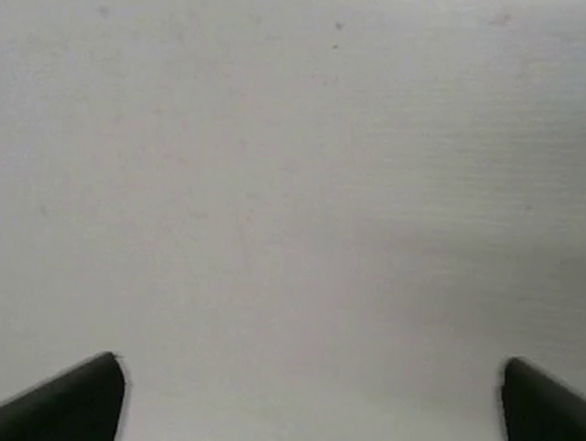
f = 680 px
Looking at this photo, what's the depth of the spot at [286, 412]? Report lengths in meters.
0.372 metres
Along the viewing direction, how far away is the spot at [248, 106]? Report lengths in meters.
0.325 metres
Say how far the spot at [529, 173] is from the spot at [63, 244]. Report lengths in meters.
0.268 metres
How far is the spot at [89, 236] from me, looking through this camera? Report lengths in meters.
0.395 metres
